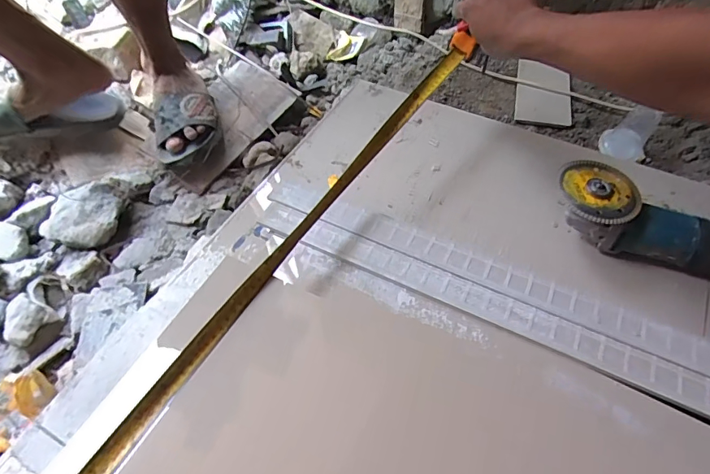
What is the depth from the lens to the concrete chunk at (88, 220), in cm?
71.7
